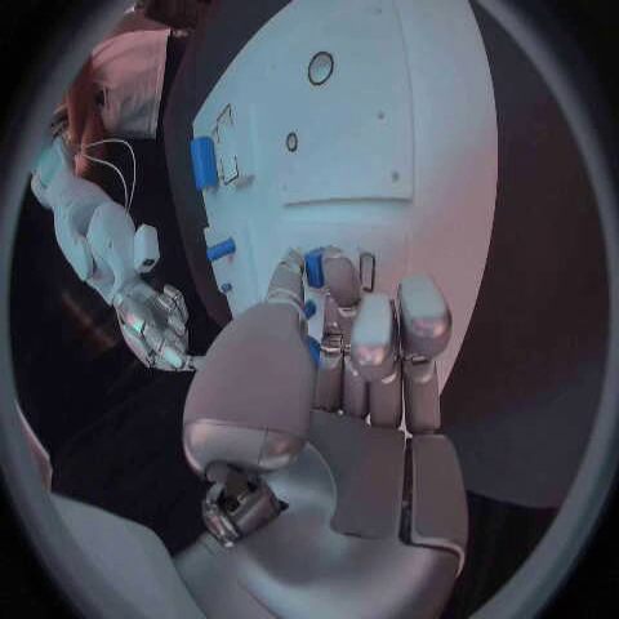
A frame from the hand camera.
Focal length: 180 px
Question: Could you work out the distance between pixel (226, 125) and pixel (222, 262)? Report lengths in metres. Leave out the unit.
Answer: 0.170

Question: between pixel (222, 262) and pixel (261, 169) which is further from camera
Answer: pixel (222, 262)

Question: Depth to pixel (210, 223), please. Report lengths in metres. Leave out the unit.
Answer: 0.252

